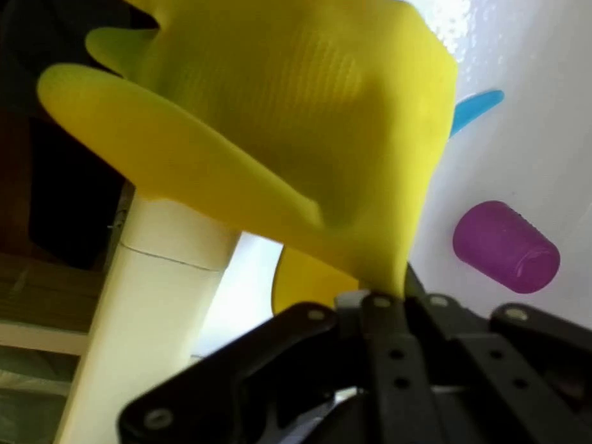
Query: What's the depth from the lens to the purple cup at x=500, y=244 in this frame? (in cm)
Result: 45.0
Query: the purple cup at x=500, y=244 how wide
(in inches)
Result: 2.6
